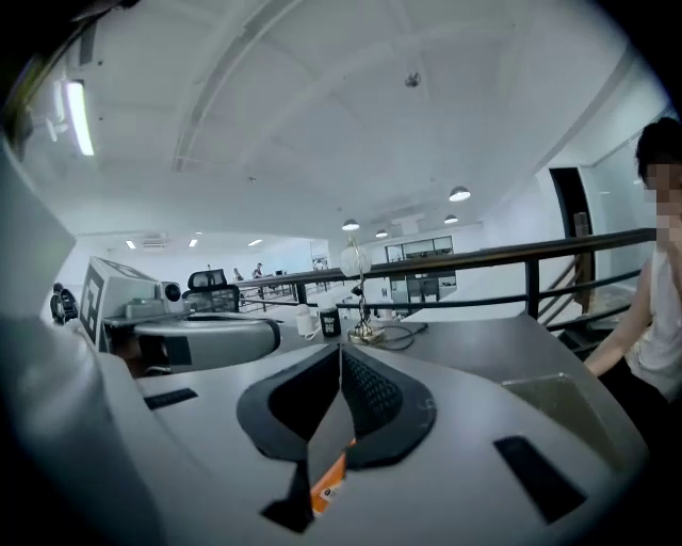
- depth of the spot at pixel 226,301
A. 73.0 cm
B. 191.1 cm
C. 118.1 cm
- C.
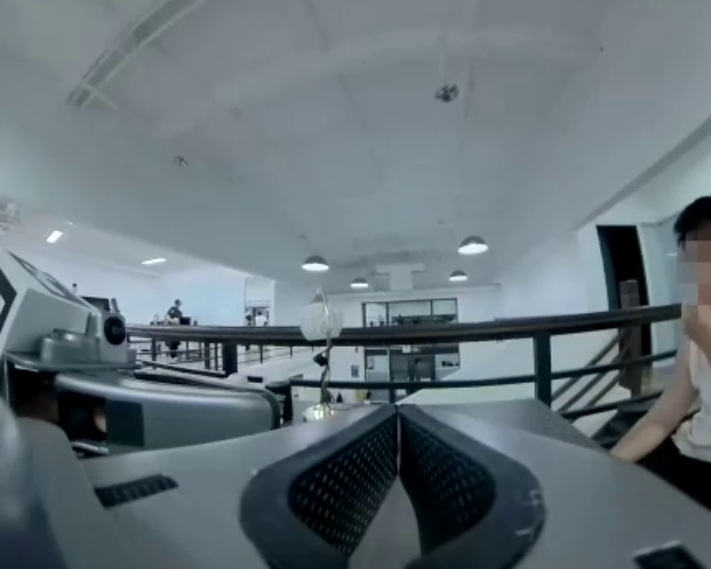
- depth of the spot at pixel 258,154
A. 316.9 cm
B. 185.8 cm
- A.
